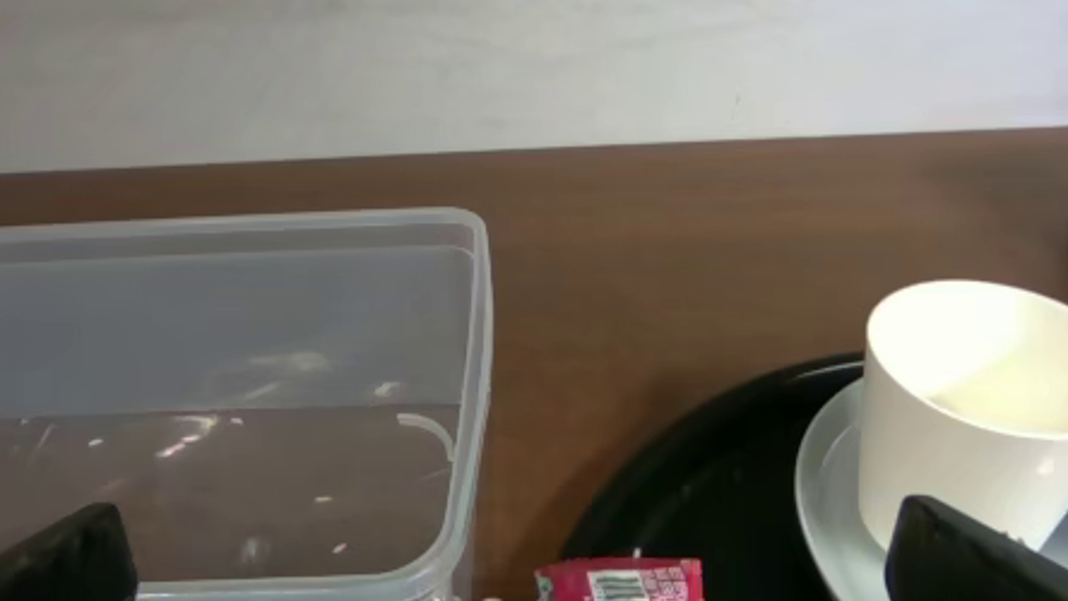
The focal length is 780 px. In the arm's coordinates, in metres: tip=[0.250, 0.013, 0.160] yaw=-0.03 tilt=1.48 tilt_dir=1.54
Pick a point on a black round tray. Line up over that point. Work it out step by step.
Black round tray: at (693, 503)
Going straight down, the gripper lands: below the picture
Offset right in the picture ≈ 0.062 m
Offset up in the picture ≈ 0.153 m
Picture right, in the arm's axes = (cos(yaw), sin(yaw)) = (cos(-0.03), sin(-0.03)) = (1.000, -0.030)
Picture up, in the arm's axes = (-sin(yaw), cos(yaw)) = (0.030, 1.000)
Move = offset right * picture right + offset up * picture up = 0.062 * (1.000, -0.030) + 0.153 * (0.030, 1.000) = (0.067, 0.151) m
Target = tip + move = (0.250, 0.013) + (0.067, 0.151) = (0.317, 0.164) m
Length of the move = sqrt(0.067^2 + 0.151^2) = 0.165 m
Lined up already (within 0.02 m)? 0.165 >= 0.02, so no
